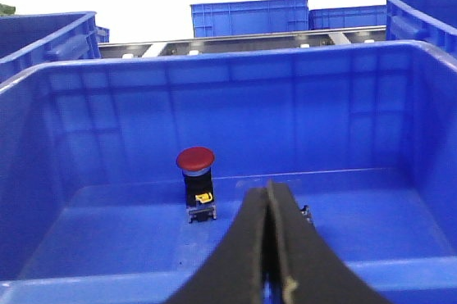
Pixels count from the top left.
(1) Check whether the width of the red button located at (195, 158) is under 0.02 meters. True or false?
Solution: false
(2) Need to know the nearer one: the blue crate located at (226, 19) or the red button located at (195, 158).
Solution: the red button
